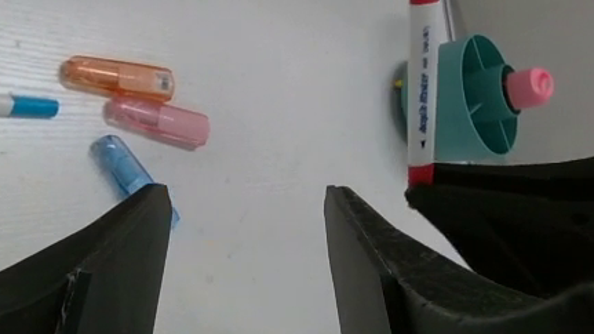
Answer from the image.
**Question:** Gust hitting the orange capsule at [102, 75] on its centre-facing side: would it move right or left in the photo?
a: left
b: right
**Answer:** a

**Question:** If the photo were mistakenly rotated 180 degrees and then flipped left-to-right, which side of centre would the orange capsule at [102, 75] be on, left or right?
a: left
b: right
**Answer:** a

